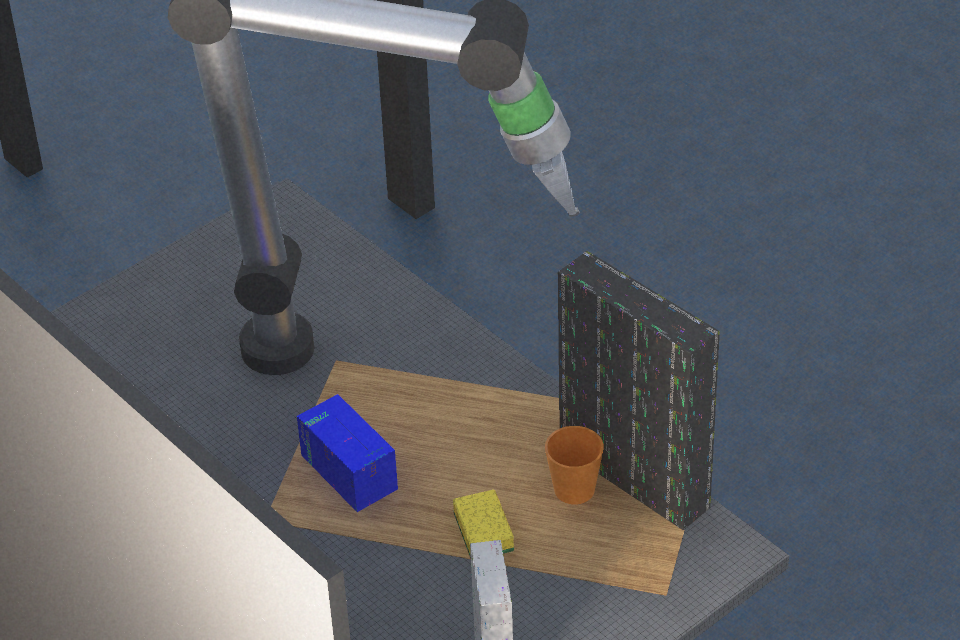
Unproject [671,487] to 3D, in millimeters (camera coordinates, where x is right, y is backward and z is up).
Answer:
(241, -3004, -211)

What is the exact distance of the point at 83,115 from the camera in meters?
5.06

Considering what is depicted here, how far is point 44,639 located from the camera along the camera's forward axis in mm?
3172

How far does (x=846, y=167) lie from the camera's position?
191.35 inches

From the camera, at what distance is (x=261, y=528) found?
2374 mm

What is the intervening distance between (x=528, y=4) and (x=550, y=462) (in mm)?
2438

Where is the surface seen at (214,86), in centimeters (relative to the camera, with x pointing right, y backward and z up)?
(-32.9, -295.4, 28.9)

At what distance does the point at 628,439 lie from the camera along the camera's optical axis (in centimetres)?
301.7

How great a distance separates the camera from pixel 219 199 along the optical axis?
190.83 inches

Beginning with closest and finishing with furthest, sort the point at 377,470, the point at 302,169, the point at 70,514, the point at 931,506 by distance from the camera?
the point at 70,514
the point at 377,470
the point at 931,506
the point at 302,169

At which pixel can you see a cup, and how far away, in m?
[574,462], 3.098 m

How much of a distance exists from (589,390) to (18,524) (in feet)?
2.43

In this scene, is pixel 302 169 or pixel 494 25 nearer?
pixel 494 25

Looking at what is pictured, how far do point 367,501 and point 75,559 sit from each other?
39.5cm

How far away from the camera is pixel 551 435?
3.06 m

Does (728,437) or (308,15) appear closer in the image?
(308,15)

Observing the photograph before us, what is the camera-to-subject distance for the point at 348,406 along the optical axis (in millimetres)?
3112

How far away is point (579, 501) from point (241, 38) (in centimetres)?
242.4
